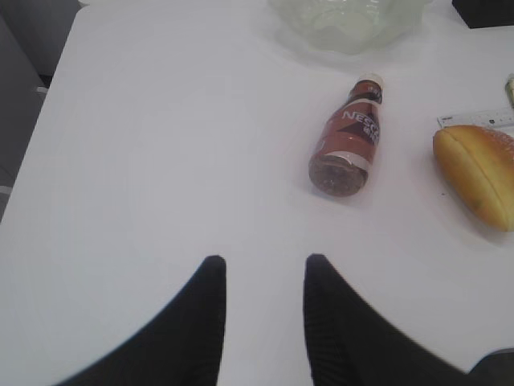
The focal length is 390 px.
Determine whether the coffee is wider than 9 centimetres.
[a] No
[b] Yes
[a]
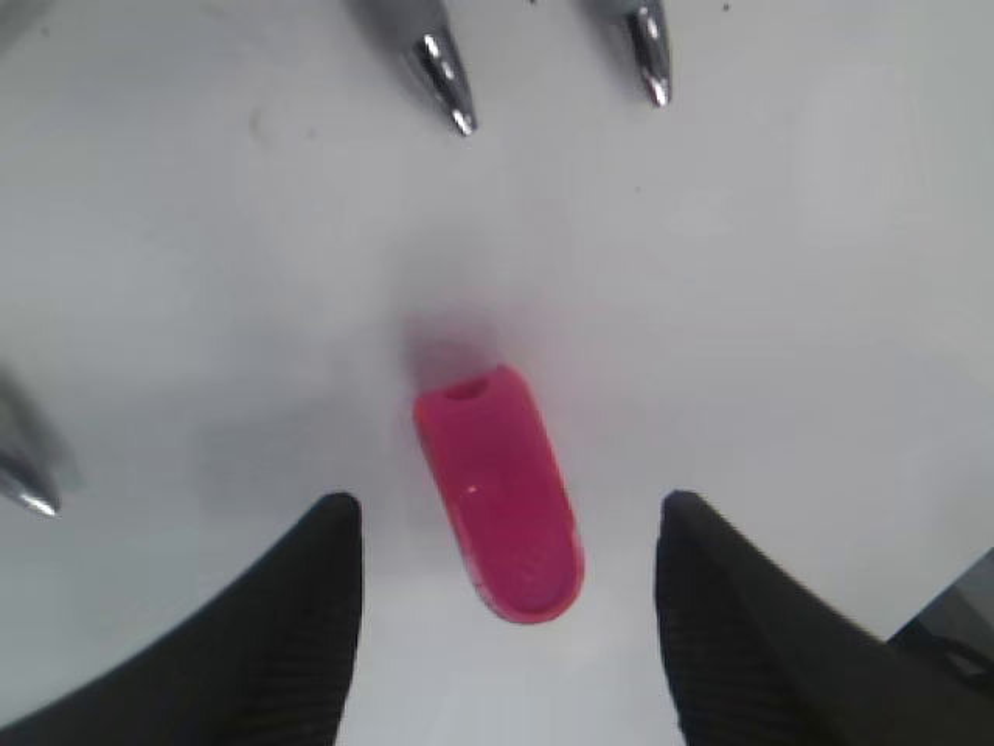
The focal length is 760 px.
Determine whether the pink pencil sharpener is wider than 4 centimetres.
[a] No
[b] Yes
[a]
